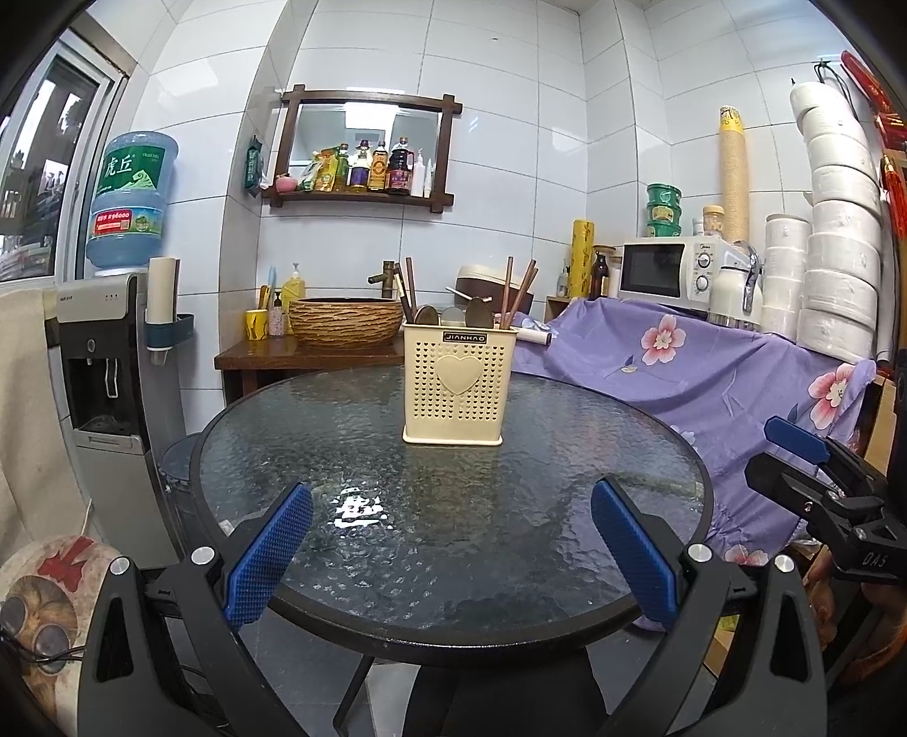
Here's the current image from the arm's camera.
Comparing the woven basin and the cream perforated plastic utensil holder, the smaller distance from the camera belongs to the cream perforated plastic utensil holder.
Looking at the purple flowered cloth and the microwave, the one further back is the microwave.
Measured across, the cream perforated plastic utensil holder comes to 13.1 cm.
